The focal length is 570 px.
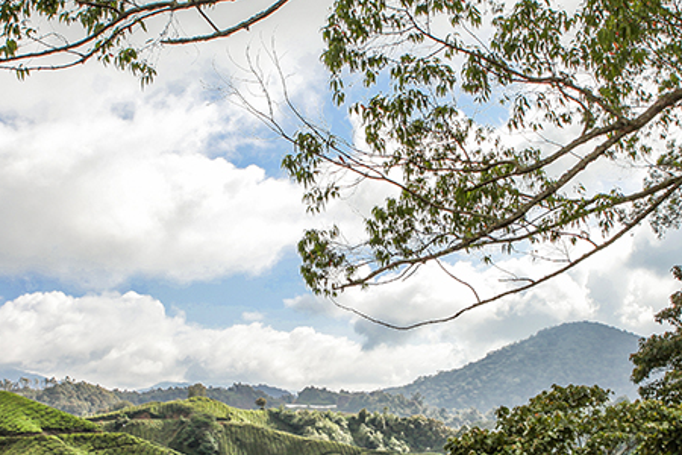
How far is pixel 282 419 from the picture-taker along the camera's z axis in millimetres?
72874

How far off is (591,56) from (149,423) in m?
61.8

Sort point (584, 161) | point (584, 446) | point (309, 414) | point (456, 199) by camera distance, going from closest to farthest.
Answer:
point (584, 161) < point (456, 199) < point (584, 446) < point (309, 414)

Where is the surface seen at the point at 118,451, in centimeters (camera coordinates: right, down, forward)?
(-1721, 1744, 4324)

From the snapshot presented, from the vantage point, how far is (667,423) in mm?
7541

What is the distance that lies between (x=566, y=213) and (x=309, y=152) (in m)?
2.68

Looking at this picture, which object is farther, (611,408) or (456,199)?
(611,408)

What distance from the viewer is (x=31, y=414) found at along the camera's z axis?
1832 inches

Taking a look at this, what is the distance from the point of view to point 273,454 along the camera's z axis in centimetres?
5809

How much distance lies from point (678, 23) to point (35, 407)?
177 feet

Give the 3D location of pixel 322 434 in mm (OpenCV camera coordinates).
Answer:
(-2278, 25385, 68069)

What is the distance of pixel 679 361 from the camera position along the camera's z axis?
16469 millimetres

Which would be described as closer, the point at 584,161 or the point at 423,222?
the point at 584,161

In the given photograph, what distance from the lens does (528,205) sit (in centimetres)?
519

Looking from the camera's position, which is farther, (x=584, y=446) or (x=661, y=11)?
(x=584, y=446)

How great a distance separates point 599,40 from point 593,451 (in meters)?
5.03

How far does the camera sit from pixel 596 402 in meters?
7.93

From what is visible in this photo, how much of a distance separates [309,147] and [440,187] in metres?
1.46

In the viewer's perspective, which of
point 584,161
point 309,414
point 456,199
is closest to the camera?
point 584,161

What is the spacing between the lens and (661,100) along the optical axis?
434 centimetres

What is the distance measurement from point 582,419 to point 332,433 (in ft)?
215

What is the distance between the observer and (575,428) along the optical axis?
7.19 m

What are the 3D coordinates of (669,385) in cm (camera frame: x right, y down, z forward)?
(956, 465, 1633)
